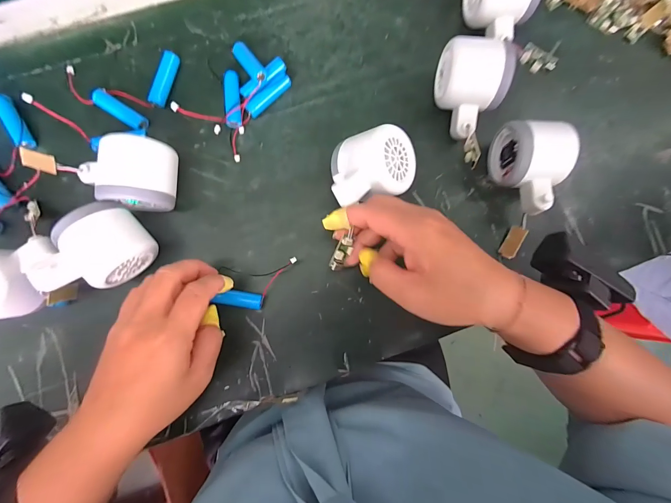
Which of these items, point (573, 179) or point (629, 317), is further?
point (629, 317)

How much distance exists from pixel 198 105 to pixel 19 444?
305 mm

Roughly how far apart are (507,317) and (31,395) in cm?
41.6

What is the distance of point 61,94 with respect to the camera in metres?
0.30

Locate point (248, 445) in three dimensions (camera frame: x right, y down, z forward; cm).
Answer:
(-8.1, 18.1, 29.4)

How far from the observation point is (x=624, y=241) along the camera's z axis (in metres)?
0.31

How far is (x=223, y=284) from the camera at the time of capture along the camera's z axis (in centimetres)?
26.7

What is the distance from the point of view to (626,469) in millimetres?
206

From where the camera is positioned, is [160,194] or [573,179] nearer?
[160,194]

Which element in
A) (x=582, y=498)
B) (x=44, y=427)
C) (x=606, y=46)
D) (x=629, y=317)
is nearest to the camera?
(x=582, y=498)

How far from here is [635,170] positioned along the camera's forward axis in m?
0.33

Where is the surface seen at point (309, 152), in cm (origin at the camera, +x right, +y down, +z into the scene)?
(-2.6, -10.0, 31.6)

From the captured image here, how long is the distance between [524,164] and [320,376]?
0.881ft

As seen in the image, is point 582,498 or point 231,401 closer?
point 582,498

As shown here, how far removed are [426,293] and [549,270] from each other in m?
0.11

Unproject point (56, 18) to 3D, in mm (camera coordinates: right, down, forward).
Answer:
(-267, -222, 307)

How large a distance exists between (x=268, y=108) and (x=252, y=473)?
33.1 centimetres

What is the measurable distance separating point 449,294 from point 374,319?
0.384 ft

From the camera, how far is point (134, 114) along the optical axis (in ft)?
1.00

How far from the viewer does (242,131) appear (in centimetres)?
31.5

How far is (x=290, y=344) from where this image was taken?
30.5 cm

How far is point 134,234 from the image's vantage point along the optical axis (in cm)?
27.2

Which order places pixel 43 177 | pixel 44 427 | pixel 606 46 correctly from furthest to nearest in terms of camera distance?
pixel 606 46 > pixel 43 177 > pixel 44 427
